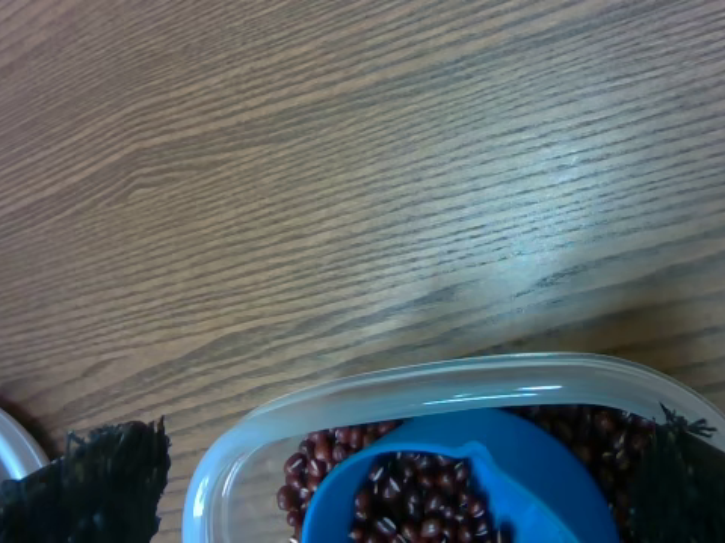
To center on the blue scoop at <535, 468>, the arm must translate right.
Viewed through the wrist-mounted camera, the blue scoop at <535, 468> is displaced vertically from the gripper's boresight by 2.1 cm down.
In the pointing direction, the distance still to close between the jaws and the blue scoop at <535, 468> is 1.5 cm.
